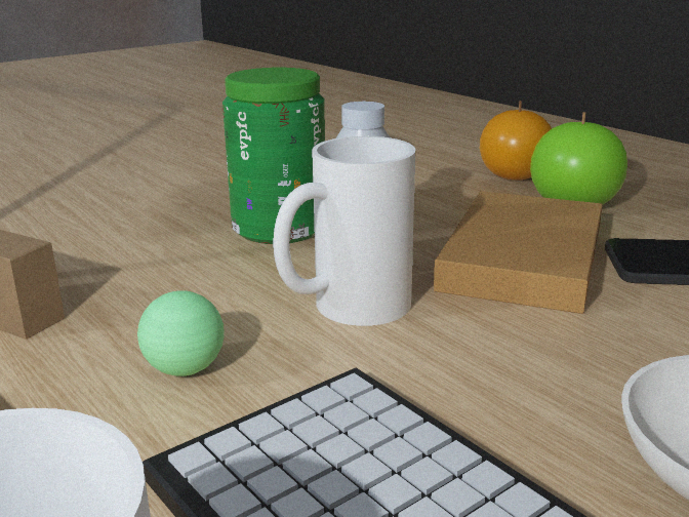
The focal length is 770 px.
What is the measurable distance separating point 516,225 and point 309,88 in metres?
0.19

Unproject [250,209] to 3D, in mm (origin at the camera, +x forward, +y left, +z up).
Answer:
(615, 75, 39)

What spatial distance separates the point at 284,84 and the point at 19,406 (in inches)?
11.62

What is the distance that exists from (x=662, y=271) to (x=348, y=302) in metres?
0.23

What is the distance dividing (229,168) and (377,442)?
1.060 ft

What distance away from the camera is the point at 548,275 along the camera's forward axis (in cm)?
51.1

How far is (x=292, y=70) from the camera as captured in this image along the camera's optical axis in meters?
0.63

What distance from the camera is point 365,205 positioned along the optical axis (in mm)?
468

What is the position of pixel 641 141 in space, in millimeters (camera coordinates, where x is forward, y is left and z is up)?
(907, -349, 138)

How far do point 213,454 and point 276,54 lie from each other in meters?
1.26

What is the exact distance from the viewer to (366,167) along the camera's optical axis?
1.503 ft

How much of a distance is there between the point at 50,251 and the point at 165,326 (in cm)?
12.3

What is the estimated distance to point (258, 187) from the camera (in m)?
0.60

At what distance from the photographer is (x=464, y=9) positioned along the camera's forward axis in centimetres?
110.6

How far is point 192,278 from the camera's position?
0.57m

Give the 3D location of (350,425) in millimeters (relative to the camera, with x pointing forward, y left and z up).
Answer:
(375, -3, -81)

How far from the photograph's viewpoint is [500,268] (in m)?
0.52

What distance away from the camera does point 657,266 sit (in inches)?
22.14
